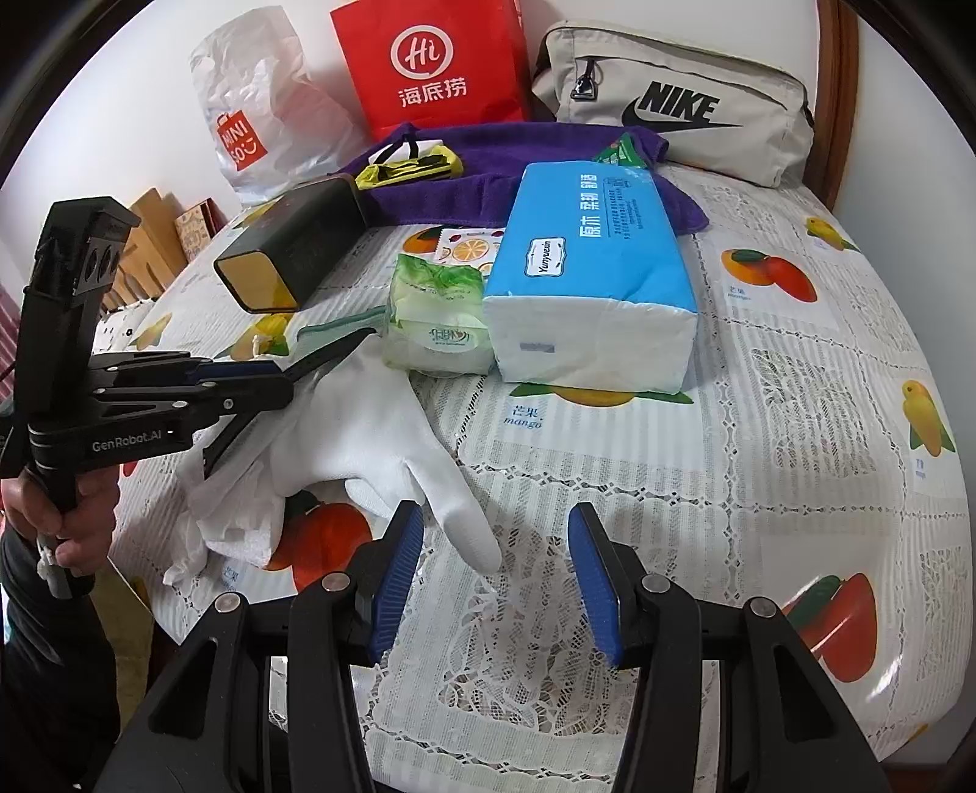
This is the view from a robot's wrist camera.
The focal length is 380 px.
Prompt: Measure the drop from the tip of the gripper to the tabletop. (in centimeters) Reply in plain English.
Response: The tips are 1.9cm up.

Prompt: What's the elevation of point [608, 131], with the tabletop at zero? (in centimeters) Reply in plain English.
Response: It's 3.1cm up.

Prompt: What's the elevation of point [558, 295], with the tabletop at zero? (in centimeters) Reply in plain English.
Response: Its height is 5.4cm.

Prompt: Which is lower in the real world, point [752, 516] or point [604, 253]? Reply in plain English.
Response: It's point [752, 516].

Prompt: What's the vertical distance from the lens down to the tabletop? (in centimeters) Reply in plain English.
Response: The camera is at 14.6cm.

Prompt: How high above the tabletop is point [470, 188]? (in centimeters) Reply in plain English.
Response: It's 3.3cm up.

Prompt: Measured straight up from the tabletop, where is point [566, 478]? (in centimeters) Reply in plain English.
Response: It's 0.0cm up.

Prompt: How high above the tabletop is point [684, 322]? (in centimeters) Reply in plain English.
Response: It's 4.8cm up.

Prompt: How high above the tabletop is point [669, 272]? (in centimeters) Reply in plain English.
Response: It's 5.6cm up.

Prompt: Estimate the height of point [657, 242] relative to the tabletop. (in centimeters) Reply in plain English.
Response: It's 5.8cm up.

